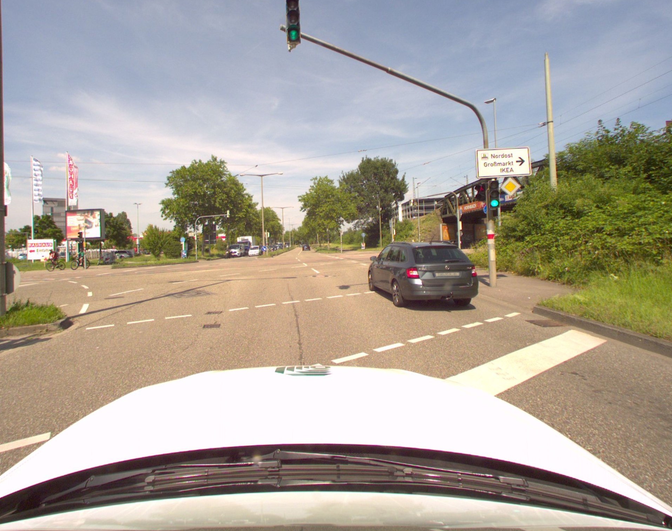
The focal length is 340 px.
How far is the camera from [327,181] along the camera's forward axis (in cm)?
5600

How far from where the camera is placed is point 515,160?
10417mm

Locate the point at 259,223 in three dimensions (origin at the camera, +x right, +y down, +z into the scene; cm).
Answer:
(-1785, -952, 7512)

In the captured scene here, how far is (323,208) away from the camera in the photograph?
54.4 m

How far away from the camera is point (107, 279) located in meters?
15.2

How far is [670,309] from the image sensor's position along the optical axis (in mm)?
6419

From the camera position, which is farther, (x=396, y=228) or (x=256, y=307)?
(x=396, y=228)

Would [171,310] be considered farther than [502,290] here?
No

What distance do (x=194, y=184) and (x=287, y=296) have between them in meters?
37.0

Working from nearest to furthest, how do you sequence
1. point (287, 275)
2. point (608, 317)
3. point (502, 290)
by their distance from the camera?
point (608, 317)
point (502, 290)
point (287, 275)

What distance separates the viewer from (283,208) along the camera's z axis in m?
77.7

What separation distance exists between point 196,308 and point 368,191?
55999 millimetres

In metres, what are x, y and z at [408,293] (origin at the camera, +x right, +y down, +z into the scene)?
(1.43, 0.55, 7.27)

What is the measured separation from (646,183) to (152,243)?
170ft

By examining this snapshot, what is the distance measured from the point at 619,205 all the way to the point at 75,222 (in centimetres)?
3777

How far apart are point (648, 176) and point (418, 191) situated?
36.6 m

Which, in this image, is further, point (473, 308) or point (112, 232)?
point (112, 232)

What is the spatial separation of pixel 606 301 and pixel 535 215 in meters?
8.19

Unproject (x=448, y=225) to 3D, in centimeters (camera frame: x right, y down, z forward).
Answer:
(1818, -670, 5845)

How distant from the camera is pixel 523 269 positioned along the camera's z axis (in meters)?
13.6

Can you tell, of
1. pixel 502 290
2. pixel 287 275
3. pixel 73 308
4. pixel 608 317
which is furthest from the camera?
pixel 287 275

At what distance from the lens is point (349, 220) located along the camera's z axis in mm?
56033

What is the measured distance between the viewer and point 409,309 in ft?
24.9
